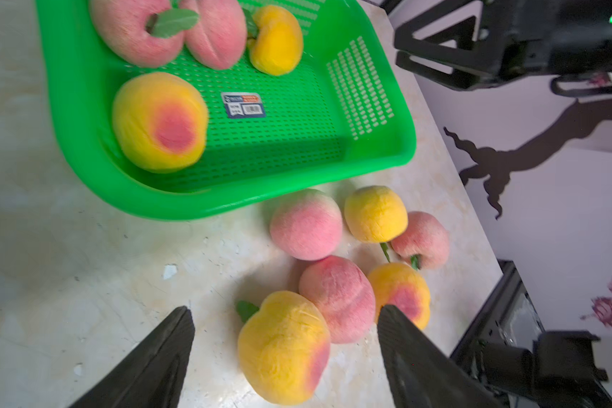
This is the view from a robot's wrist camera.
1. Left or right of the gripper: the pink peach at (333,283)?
I'm going with right.
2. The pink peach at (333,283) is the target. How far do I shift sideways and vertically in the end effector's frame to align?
The gripper should go 2.0 inches right and 3.8 inches down.
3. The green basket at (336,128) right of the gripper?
yes
